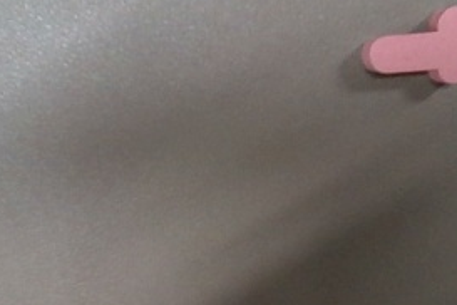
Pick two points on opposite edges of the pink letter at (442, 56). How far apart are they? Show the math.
Actual size ≈ 1.6 cm
Endpoints: (428, 23), (455, 85)
Size in the image = √((455 - 428)² + (85 - 23)²) = 68 px
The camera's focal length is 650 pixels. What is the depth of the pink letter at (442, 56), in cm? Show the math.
Distance from the camera = focal length · actual size / size in the image = 650 · 1.6 / 68 = 15.3 cm
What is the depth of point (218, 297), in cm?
16.2
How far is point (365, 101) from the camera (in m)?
0.156
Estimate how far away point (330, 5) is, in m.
0.152
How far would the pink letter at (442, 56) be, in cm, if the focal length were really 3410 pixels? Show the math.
Distance from the camera = focal length · actual size / size in the image = 3410 · 1.6 / 68 = 80.2 cm
